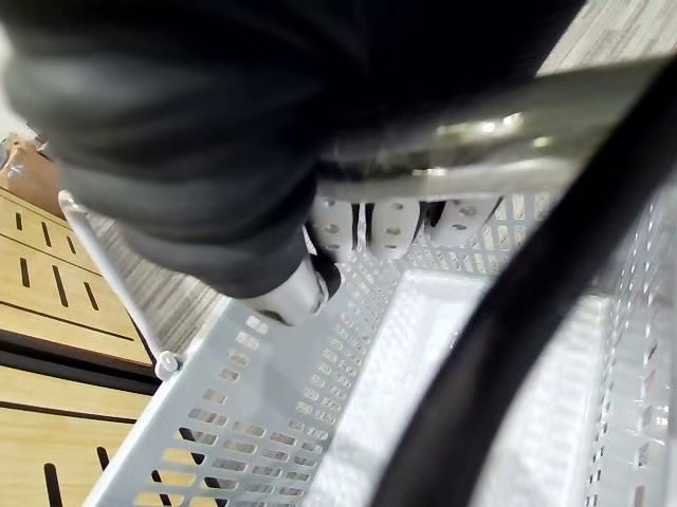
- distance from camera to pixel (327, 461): 31.0 centimetres
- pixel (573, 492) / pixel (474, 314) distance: 23.9 centimetres
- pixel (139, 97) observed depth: 4.3 centimetres
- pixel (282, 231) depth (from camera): 7.3 centimetres
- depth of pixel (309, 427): 28.7 centimetres
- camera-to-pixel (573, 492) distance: 22.5 centimetres
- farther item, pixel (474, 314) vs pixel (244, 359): Pixel (244, 359)
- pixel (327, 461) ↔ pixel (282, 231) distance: 30.9 centimetres
